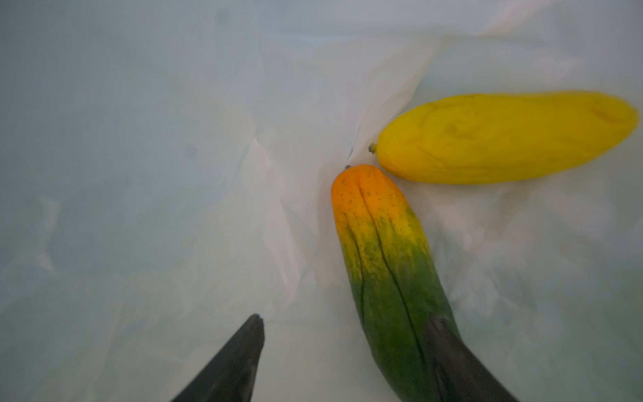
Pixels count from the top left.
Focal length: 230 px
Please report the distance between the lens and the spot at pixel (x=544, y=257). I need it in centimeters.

11.9

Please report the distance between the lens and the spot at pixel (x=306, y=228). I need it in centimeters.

18.3

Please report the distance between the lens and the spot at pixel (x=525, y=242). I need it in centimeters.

12.4

